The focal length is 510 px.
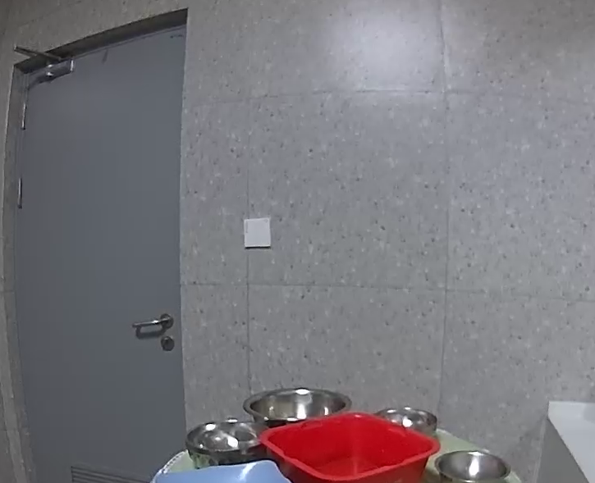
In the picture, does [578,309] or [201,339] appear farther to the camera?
[201,339]

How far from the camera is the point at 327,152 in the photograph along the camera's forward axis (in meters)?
1.603

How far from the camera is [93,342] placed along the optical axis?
1.889m

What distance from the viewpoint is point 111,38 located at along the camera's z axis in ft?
6.358

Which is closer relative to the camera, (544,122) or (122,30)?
(544,122)

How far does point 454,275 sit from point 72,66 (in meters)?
1.761

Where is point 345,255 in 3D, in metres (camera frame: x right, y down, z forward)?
(0.147, 0.042, 1.563)

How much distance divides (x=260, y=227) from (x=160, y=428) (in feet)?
2.763

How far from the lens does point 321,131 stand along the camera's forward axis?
161.2 centimetres

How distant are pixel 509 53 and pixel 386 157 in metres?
0.533

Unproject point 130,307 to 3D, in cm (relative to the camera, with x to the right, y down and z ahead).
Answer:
(-62.2, 22.6, 183.0)

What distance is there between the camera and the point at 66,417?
1941 millimetres

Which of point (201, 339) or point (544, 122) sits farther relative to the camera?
point (201, 339)

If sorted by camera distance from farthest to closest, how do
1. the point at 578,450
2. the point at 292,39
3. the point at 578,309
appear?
the point at 292,39
the point at 578,309
the point at 578,450

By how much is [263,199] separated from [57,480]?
62.30 inches

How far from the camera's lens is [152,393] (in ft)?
5.879

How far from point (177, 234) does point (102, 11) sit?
1.078 metres

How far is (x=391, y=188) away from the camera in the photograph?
1.534 meters

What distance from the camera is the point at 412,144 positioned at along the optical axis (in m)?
1.522

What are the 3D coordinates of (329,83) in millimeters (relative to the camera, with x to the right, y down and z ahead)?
(100, -523, 1615)

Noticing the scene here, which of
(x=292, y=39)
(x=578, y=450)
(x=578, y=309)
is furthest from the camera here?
(x=292, y=39)

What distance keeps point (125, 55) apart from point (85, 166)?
0.481 meters

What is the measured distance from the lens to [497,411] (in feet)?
4.548
